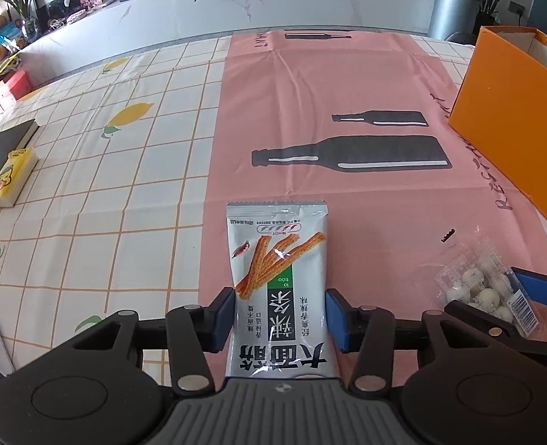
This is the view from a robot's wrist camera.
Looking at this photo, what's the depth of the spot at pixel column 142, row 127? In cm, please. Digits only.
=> 27.5
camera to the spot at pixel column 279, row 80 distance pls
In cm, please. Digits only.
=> 30.1
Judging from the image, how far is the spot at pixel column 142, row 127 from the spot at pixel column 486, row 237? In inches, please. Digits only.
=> 12.7
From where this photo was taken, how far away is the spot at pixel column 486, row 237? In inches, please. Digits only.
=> 7.2
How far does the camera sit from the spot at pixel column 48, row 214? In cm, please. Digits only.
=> 22.4
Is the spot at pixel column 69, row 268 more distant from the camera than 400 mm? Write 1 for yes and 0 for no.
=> 0
